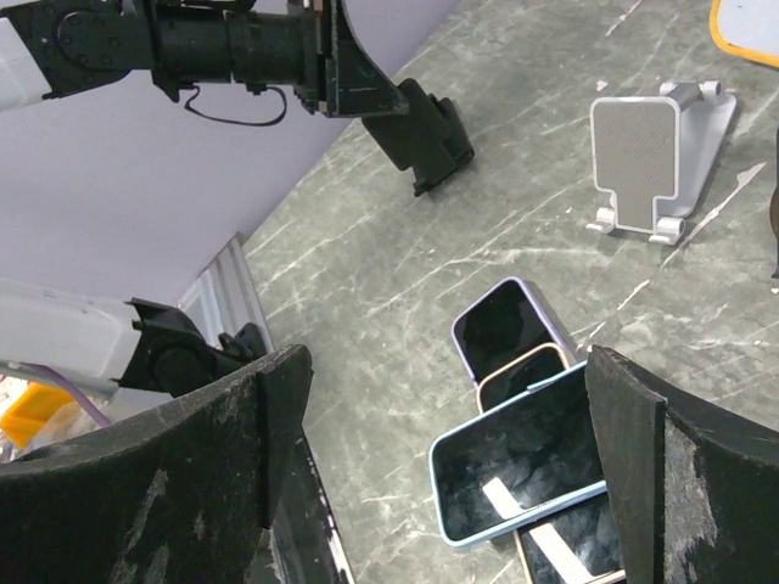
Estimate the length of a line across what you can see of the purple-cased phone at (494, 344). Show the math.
Actual size ≈ 7.6 cm
Opposite edges: (464, 363), (545, 314)
Size in the image = √((545 - 464)² + (363 - 314)²) = 95 px
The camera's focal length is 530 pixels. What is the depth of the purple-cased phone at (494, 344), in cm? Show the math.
Depth = focal length × actual size / size in the image = 530 × 7.6 / 95 = 42.4 cm
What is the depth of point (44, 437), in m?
0.797
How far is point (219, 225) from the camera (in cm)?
75.4
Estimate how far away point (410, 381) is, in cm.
46.2
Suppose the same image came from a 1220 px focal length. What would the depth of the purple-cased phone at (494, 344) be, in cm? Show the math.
Depth = focal length × actual size / size in the image = 1220 × 7.6 / 95 = 97.6 cm
